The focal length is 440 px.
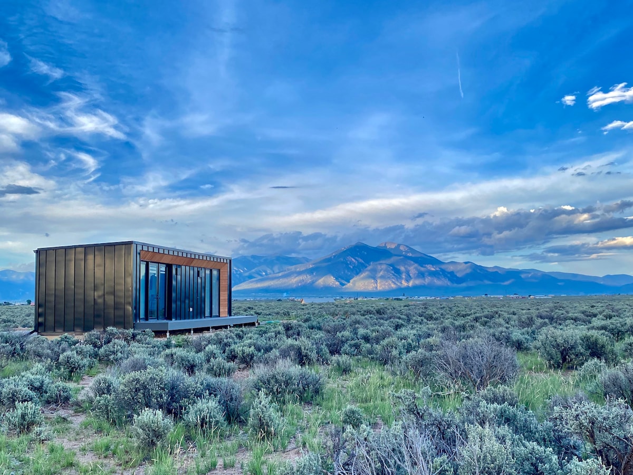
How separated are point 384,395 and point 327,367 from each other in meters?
3.02

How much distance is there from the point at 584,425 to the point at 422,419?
154cm

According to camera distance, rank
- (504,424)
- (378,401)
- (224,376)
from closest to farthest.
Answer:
(504,424)
(378,401)
(224,376)

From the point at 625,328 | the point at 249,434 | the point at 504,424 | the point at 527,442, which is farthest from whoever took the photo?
the point at 625,328

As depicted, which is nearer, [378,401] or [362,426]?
[362,426]

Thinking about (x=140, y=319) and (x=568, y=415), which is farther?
(x=140, y=319)

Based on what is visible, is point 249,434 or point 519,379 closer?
point 249,434

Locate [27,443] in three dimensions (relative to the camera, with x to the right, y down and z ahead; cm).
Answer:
(-346, 246, 532)

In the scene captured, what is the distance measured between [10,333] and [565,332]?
52.3 feet

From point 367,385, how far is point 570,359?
507cm

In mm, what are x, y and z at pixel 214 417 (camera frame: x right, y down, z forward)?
(-1328, 2337, 5789)

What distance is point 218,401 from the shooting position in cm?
636

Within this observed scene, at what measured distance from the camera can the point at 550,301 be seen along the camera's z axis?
49906mm

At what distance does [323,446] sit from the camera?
4.64 metres

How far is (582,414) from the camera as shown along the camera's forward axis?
3.60m

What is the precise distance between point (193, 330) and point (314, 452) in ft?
61.2

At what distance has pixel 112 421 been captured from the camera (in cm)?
625

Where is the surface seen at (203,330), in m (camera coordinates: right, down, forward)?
(-5.81, 4.75, 22.83)

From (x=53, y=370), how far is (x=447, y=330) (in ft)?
37.4

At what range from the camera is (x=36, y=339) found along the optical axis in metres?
13.4

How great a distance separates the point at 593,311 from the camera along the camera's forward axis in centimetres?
2320

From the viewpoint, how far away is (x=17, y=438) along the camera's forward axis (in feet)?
18.1

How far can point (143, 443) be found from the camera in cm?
511
